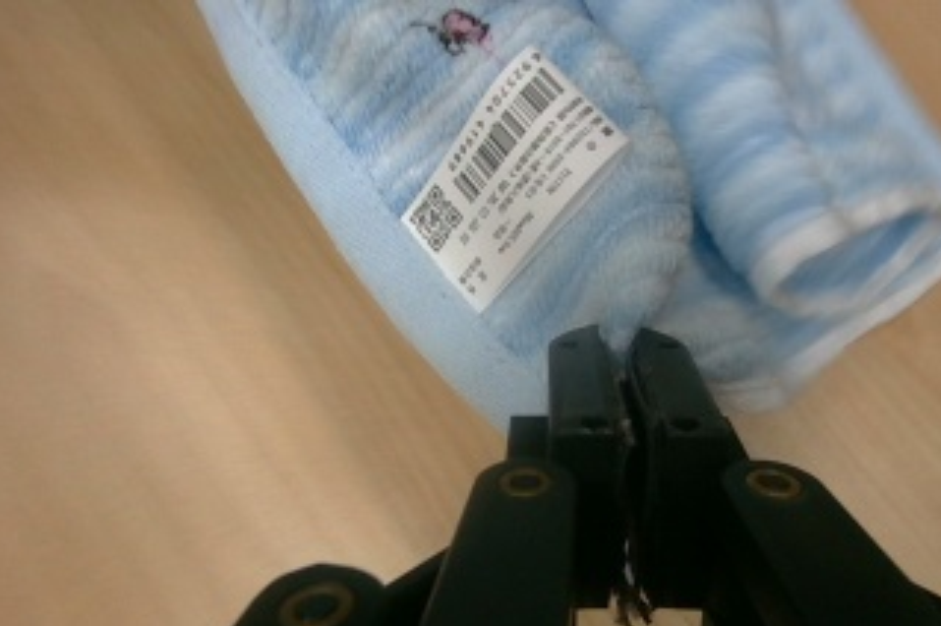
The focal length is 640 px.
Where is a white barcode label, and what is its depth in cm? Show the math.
Pixel: (538, 149)
Endpoints: (459, 136), (557, 226)
Apparent size = sqrt((557 - 459)^2 + (226 - 136)^2) = 133 px
True size ≈ 2.4 cm
Depth = focal length * true size / apparent size = 640 * 2.4 / 133 = 11.5 cm
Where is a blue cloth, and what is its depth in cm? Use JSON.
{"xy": [358, 93], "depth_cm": 11.8}
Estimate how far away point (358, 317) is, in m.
0.213
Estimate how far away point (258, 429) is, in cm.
20.3
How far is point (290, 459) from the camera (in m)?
0.202
